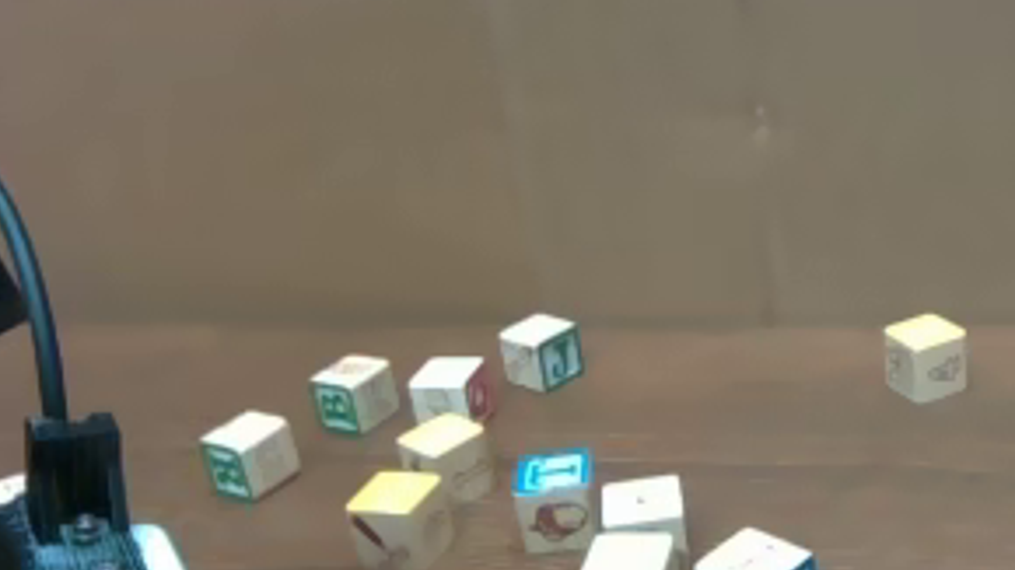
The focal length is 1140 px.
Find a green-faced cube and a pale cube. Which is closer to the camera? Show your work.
Green-faced cube: pixel (355, 389), depth ≈ 57.5 cm
Pale cube: pixel (757, 568), depth ≈ 39.1 cm
Compare the depths: 39.1 < 57.5
Closer: pale cube
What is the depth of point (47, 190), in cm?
80.0
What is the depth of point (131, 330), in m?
0.79
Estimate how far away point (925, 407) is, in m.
0.54
